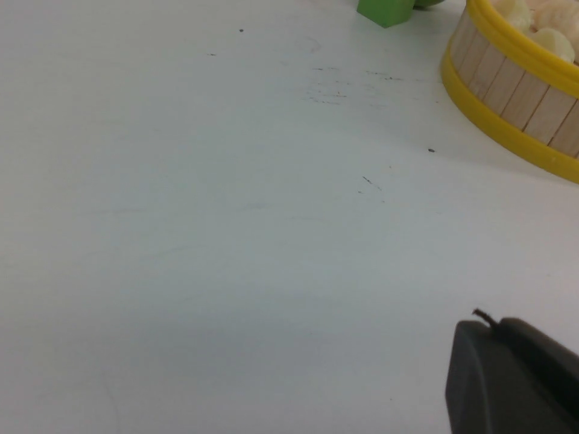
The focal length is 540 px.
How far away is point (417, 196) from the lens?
0.31 m

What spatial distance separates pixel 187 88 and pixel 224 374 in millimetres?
200

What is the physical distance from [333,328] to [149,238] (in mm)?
94

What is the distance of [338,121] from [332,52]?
0.09 m

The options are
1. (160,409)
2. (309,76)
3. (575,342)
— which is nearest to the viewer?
(160,409)

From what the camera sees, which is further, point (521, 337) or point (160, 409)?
point (160, 409)

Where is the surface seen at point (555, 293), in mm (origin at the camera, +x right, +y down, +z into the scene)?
(133, 39, 277)

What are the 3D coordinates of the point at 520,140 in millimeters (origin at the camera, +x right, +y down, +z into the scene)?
(149, -50, 358)

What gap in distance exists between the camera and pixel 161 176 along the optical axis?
284mm

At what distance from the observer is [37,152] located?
0.916 ft

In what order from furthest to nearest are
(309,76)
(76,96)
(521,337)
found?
(309,76)
(76,96)
(521,337)

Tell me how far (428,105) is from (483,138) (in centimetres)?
4.5

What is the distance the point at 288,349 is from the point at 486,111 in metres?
0.23

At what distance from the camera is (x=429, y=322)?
0.817 ft

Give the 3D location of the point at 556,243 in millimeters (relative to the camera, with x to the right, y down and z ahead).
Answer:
(148, 15, 306)

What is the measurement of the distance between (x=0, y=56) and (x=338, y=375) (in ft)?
0.91

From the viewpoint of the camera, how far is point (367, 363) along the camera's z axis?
0.745ft

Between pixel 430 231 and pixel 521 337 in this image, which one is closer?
pixel 521 337

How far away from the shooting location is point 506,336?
107 mm

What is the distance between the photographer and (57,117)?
0.30 m

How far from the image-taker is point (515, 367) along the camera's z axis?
0.316 ft

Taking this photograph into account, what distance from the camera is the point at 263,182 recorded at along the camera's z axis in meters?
0.30

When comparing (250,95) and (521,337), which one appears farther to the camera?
(250,95)
